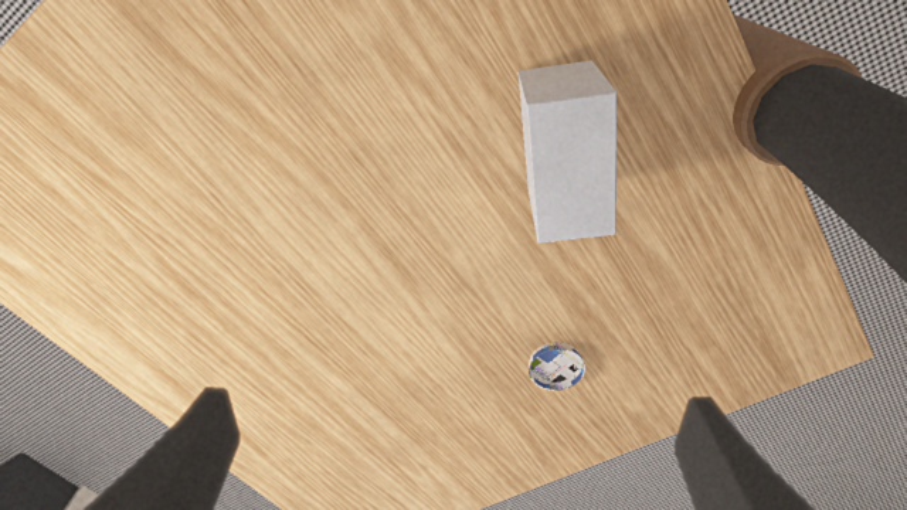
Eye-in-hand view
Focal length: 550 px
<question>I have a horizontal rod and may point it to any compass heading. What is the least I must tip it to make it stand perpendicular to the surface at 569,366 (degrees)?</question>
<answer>90</answer>
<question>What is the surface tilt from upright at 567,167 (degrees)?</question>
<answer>90</answer>
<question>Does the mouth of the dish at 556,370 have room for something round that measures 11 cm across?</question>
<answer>No.</answer>
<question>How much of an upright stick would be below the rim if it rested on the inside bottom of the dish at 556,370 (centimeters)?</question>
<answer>1</answer>
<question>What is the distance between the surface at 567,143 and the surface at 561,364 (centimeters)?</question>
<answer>30</answer>
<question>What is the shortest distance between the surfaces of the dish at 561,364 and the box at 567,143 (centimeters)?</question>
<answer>18</answer>
